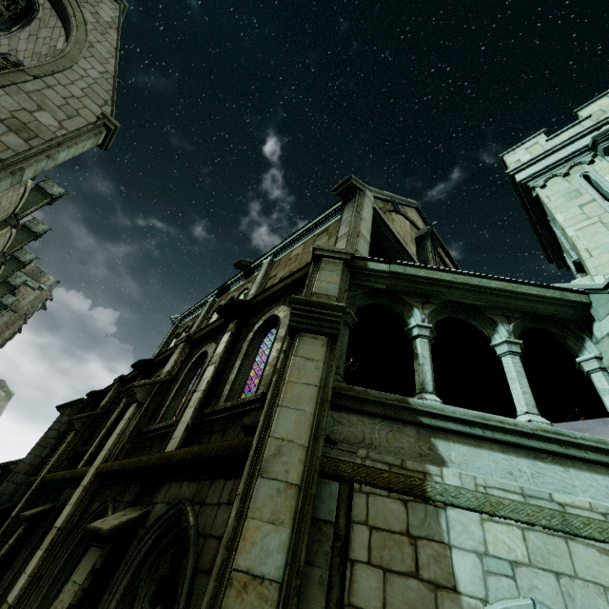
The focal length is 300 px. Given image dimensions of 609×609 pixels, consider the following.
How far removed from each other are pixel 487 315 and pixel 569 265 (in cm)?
690

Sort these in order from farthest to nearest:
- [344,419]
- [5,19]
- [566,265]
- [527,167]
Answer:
[5,19] → [566,265] → [527,167] → [344,419]

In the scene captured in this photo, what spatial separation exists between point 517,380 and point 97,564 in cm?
594

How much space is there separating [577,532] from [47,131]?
12.7m

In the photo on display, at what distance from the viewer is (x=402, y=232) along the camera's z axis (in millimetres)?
12656

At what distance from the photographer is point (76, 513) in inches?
219

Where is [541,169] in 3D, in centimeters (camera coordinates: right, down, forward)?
(692, -392, 888)

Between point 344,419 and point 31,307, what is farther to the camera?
point 31,307

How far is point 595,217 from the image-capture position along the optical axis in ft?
23.0

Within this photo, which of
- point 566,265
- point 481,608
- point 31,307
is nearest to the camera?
point 481,608

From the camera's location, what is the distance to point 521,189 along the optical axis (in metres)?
9.35

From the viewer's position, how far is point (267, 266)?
1213cm

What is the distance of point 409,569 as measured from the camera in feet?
8.71

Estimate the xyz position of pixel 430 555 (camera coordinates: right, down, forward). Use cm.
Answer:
(113, 225, 273)

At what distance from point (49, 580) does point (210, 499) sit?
12.9ft

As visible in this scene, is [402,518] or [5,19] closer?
[402,518]

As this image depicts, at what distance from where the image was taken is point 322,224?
438 inches

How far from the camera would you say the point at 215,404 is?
5297mm

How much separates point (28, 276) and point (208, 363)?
54922mm

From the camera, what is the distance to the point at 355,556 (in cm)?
271

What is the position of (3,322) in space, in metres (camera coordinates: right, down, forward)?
(-39.56, 2.31, 40.00)

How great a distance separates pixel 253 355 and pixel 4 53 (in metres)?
16.2

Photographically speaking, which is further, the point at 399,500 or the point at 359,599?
the point at 399,500
